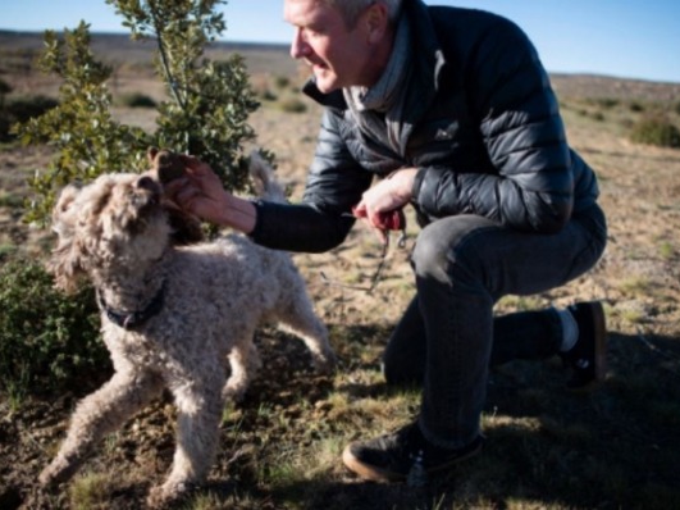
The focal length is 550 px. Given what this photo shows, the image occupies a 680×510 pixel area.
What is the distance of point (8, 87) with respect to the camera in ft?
55.6

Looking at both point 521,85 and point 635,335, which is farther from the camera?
point 635,335

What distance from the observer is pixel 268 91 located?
27254mm

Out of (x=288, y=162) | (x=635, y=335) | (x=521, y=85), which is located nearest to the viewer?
(x=521, y=85)

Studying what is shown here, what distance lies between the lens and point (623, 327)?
449cm

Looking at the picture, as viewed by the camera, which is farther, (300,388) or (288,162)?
(288,162)

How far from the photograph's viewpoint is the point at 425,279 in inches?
98.1

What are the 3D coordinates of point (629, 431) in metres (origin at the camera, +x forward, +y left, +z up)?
(3.28, -1.74, -1.06)

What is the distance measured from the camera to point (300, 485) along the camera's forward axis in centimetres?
279

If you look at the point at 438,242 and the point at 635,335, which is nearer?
the point at 438,242

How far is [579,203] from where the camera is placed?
2891 mm

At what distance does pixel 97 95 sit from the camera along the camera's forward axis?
3365 millimetres

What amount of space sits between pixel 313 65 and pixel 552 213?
1257mm

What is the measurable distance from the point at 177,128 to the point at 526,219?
88.5 inches

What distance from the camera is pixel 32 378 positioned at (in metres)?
3.34

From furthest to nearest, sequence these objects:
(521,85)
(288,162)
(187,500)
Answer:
1. (288,162)
2. (187,500)
3. (521,85)

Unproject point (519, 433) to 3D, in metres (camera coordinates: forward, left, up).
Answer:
(3.19, -1.05, -1.04)

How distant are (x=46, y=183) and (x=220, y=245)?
117cm

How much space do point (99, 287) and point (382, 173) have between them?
5.14 ft

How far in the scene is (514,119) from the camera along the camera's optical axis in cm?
227

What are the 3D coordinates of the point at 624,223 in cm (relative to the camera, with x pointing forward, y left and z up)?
(771, -401, 44)

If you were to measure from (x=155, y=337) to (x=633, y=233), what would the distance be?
662 centimetres

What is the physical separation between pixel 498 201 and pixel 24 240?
545 centimetres
